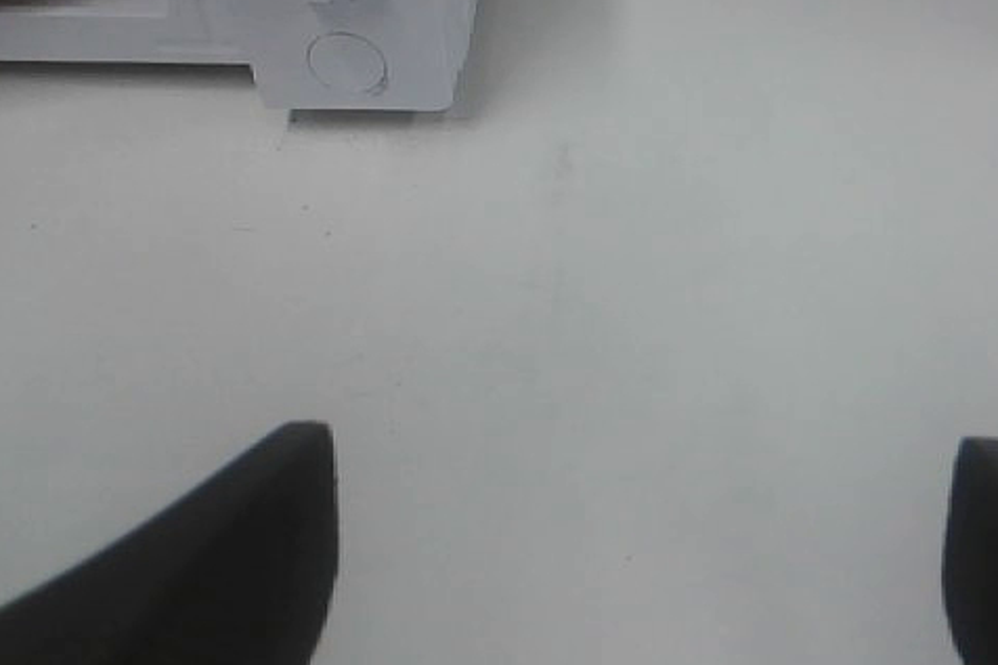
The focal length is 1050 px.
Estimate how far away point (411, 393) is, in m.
0.42
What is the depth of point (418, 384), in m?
0.42
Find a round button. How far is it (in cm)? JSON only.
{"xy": [346, 63], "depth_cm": 48.8}
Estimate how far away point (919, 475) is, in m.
0.39
